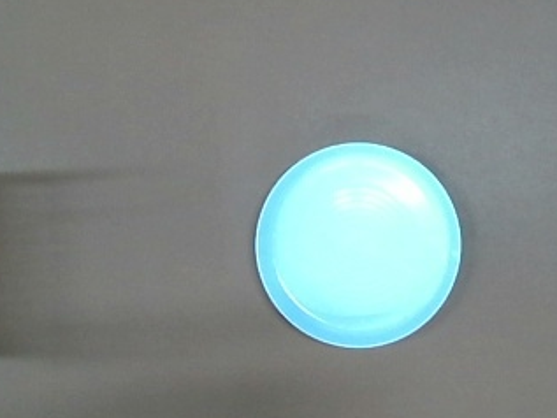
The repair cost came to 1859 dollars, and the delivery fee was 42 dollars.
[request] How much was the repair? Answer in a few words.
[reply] 1859 dollars
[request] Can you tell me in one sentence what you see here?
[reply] A round, light blue plate sits on a plain grey surface, with dark shadows on the left side.
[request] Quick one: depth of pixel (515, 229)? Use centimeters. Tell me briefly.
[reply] 60.9 centimetres, roughly.
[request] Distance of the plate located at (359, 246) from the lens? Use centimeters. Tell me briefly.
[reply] Estimated at 62.2 centimetres.
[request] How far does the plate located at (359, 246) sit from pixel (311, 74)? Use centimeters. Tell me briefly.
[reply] Around 16.5 centimetres, point to point.
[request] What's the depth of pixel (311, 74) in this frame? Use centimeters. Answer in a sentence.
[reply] The camera is 63.2 centimetres from pixel (311, 74).
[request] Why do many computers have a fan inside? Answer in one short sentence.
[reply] The fan moves air over hot parts to keep them from overheating.
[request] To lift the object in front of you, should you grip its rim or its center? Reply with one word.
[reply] Rim
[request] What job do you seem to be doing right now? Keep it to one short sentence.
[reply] I may be about to pick up the plate, but no action is clearly under way.
